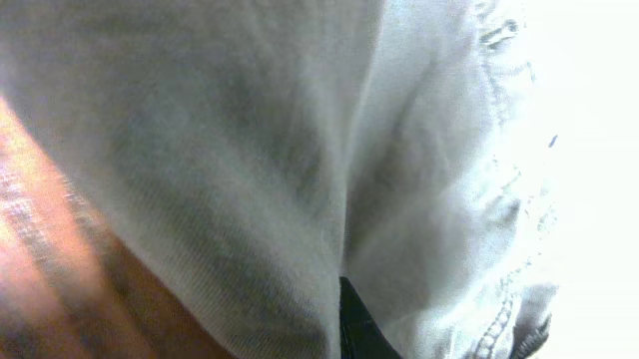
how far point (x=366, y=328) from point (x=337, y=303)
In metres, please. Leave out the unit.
0.019
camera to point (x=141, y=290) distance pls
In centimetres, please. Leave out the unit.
7.3
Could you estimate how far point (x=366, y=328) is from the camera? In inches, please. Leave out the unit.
2.5
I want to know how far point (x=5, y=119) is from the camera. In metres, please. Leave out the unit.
0.063
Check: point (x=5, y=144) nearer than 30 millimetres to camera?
no
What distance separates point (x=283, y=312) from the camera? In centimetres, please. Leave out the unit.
7.5
